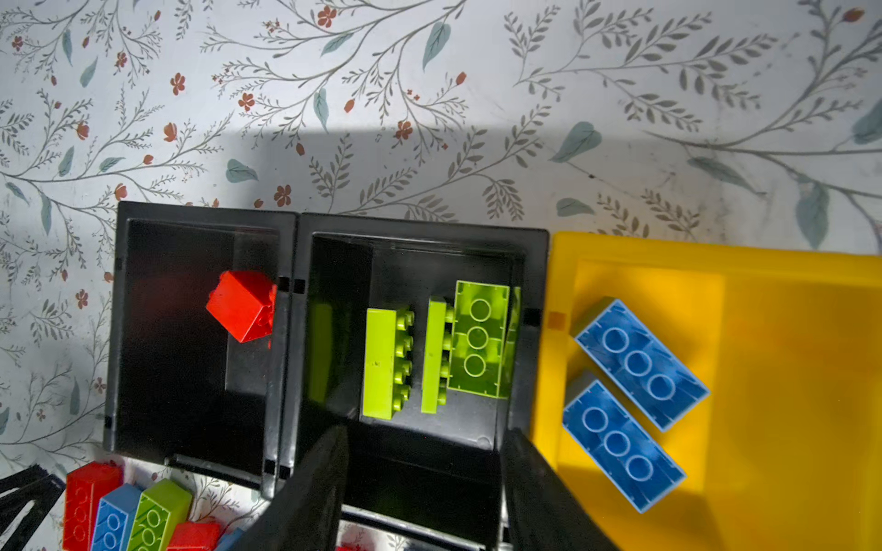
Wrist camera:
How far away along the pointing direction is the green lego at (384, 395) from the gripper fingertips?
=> ~77 mm
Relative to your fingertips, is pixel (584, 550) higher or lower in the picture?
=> lower
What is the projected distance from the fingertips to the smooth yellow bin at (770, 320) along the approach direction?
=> ~63 mm
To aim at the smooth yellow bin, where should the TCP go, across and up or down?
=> right: 166 mm, up: 1 mm
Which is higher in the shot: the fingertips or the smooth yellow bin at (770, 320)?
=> the smooth yellow bin at (770, 320)
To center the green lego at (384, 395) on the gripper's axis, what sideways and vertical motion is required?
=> left: 28 mm, down: 63 mm
